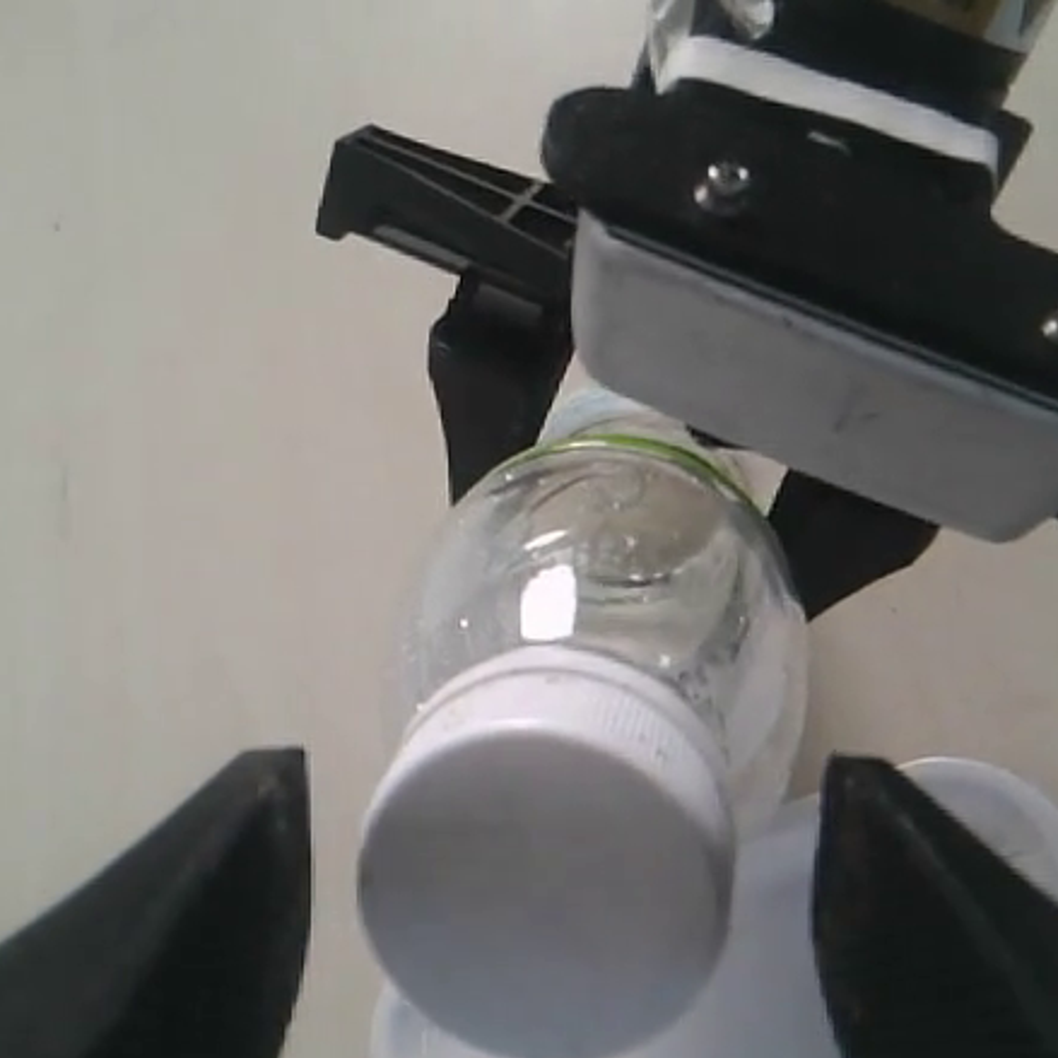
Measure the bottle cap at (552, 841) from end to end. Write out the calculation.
Real size ≈ 4.3 cm
Endpoints: (510, 1054), (590, 655)
Size in pixels = √((590 - 510)² + (1054 - 655)²) = 407 px
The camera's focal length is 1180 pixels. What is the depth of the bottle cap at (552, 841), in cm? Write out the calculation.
Distance = focal length · real size / size in pixels = 1180 · 4.3 / 407 = 12.5 cm
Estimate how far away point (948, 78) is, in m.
0.182
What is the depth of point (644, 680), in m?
0.129
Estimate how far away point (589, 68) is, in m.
0.403
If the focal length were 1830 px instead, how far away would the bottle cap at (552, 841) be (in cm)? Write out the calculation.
Distance = focal length · real size / size in pixels = 1830 · 4.3 / 407 = 19.3 cm
